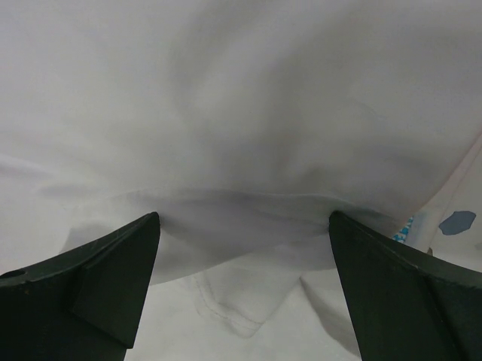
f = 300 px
jaw tips to the white cloth located at (243, 119) forward along the gripper's pointing direction (millimetres): 27
